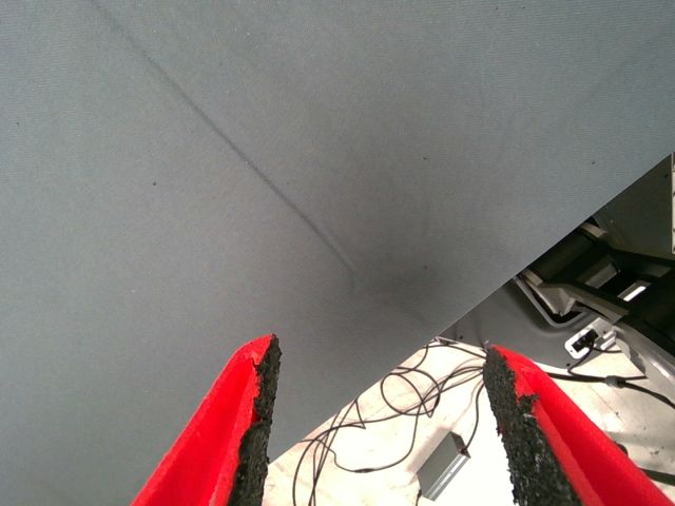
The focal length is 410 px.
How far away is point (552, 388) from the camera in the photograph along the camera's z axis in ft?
0.25

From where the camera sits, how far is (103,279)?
22.8 cm

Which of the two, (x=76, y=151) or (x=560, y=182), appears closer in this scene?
(x=76, y=151)

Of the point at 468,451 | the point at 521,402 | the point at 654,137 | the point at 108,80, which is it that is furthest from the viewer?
the point at 468,451

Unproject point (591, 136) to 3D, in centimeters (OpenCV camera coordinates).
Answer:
(13.4, -6.6, 22.1)

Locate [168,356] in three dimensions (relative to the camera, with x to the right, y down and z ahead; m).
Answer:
(-0.106, 0.060, 0.246)

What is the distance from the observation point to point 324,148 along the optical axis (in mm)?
215

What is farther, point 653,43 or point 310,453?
point 310,453

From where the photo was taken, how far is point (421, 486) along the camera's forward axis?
1402 mm

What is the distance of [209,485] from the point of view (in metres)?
0.06

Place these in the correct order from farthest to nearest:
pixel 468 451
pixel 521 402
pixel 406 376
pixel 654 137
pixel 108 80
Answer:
pixel 468 451 → pixel 406 376 → pixel 654 137 → pixel 108 80 → pixel 521 402

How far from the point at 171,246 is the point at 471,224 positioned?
16.8 cm

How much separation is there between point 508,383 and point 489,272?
168 mm

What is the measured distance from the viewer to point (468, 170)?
0.22 meters

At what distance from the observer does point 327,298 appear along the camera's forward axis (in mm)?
241

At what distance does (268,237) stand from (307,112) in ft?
0.23

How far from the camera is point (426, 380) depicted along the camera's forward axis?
4.336 feet

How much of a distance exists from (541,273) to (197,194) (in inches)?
30.41

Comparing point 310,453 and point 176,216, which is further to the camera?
point 310,453

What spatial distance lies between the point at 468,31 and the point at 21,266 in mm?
267

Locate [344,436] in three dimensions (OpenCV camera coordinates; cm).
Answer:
(-0.1, 60.7, 138.0)

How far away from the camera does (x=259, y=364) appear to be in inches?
3.24

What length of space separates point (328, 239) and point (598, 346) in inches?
36.27
